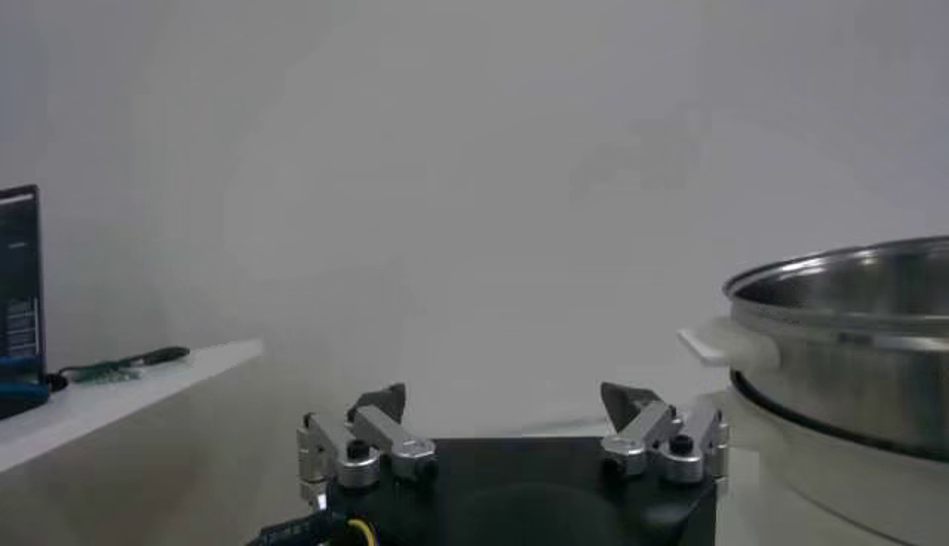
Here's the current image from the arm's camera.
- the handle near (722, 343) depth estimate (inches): 13.2
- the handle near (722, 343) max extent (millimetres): 75
